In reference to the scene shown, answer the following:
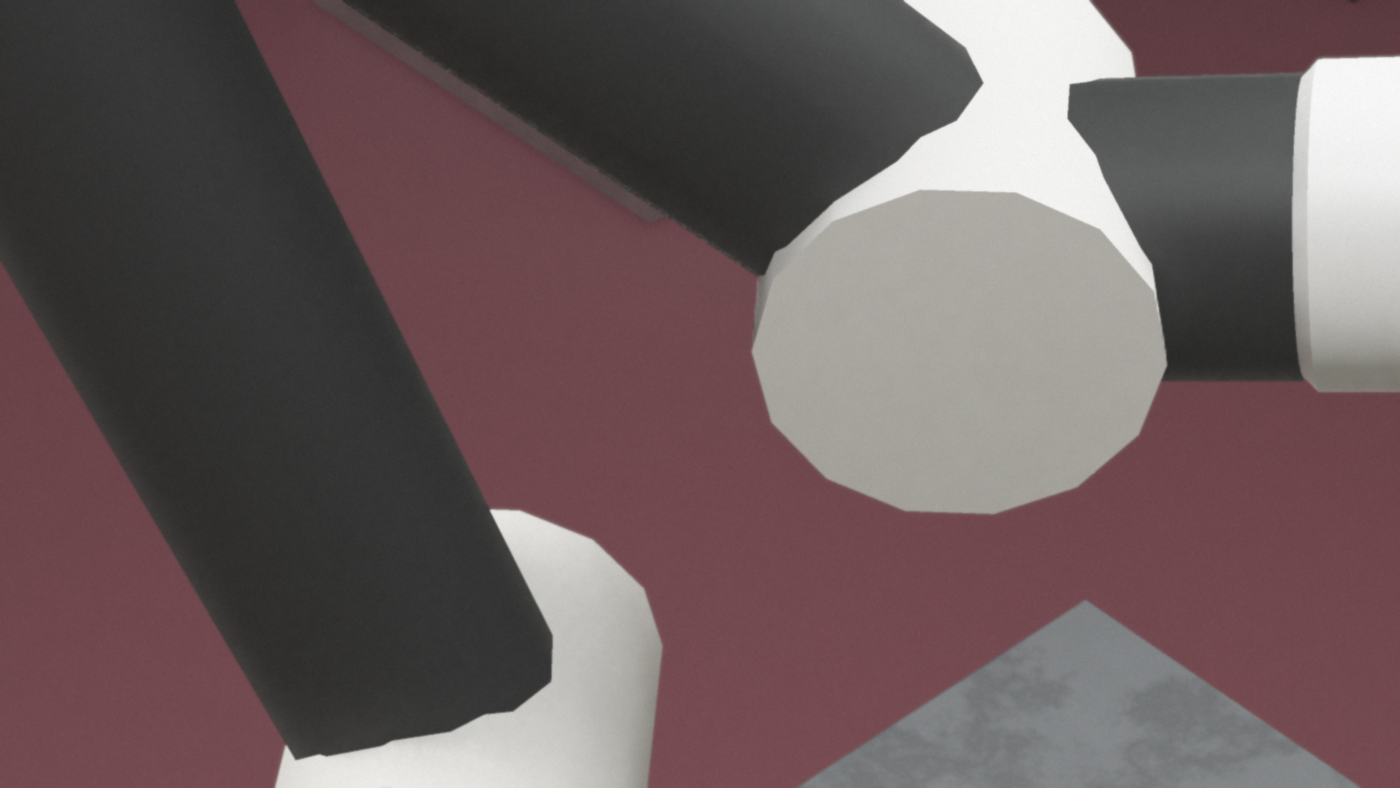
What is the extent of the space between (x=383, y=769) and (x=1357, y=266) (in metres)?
0.216

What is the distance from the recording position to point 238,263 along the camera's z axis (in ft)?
1.768

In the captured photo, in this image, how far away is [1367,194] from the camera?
21.78 inches

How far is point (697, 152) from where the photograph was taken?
0.550 meters

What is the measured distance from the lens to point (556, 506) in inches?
83.60

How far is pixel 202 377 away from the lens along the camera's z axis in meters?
0.546

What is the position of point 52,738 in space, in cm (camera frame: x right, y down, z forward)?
(-42.4, 22.6, 193.7)

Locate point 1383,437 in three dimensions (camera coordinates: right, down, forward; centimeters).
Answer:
(50.6, 3.2, 218.8)

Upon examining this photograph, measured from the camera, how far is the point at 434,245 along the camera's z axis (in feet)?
7.806

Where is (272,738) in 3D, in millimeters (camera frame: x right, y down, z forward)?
(-280, 226, 1937)

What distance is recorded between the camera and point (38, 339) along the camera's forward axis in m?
2.279

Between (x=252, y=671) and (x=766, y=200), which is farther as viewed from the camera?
(x=252, y=671)

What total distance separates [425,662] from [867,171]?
0.439 feet

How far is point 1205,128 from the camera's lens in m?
0.569

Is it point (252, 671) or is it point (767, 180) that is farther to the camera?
point (252, 671)

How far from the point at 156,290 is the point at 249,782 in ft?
4.626

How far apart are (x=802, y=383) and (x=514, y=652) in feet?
0.283

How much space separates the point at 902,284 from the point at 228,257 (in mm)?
127

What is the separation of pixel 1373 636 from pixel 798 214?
153.4 centimetres

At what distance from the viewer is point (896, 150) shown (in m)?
0.560
